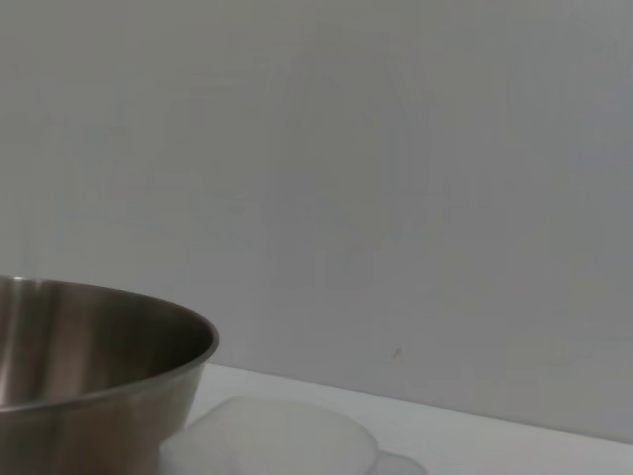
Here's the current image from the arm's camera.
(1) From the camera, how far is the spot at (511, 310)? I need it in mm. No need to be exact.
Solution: ~449 millimeters
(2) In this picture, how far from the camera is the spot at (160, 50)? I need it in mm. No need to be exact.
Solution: ~492 millimeters
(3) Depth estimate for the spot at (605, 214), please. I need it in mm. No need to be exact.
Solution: ~422 millimeters
